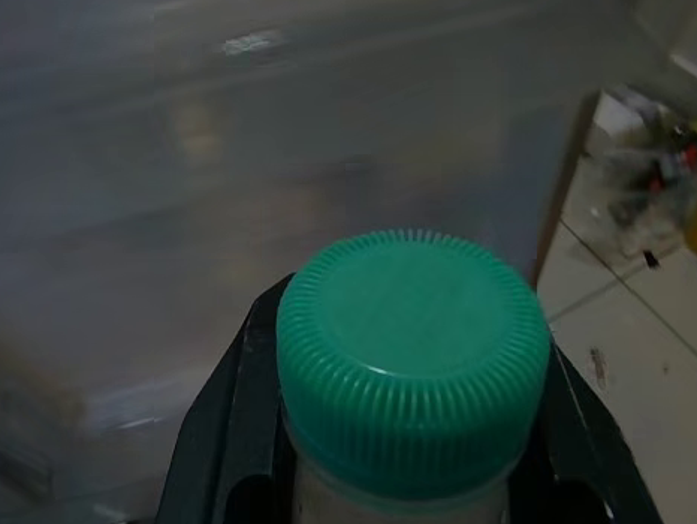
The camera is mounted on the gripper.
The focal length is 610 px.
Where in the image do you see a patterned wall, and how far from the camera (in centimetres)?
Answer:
not in this picture
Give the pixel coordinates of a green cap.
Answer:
(x=412, y=354)
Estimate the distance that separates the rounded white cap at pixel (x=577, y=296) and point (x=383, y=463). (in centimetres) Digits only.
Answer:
no rounded white cap visible
